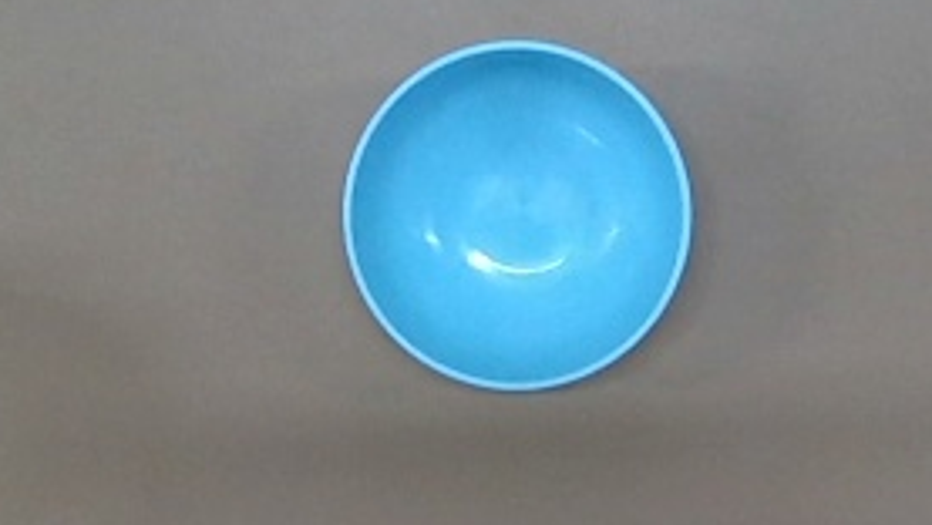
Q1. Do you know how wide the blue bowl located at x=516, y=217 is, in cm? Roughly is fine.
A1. 14 cm

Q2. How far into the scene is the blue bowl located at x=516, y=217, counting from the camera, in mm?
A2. 543 mm

